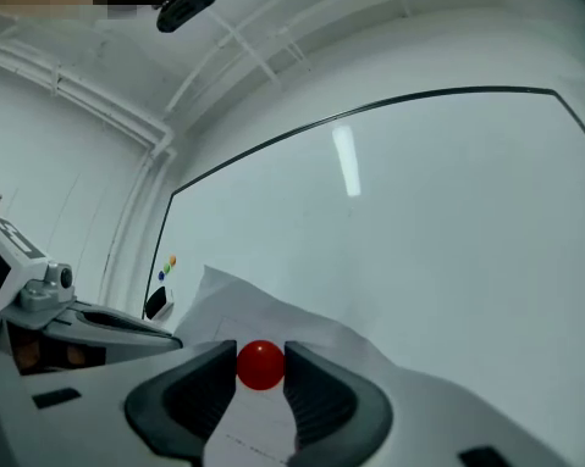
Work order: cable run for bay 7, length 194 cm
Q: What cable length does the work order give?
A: 194 cm
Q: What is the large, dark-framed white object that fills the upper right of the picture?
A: It is a whiteboard.
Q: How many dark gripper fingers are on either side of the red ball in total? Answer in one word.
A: Two
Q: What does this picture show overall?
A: A gripper holds a small red ball in a white room, with a sheet of paper and a large whiteboard behind it.
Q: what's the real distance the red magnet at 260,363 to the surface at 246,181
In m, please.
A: Approx. 0.395 metres.
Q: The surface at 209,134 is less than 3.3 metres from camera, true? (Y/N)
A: Y.
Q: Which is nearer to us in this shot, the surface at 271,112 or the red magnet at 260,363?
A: The red magnet at 260,363.
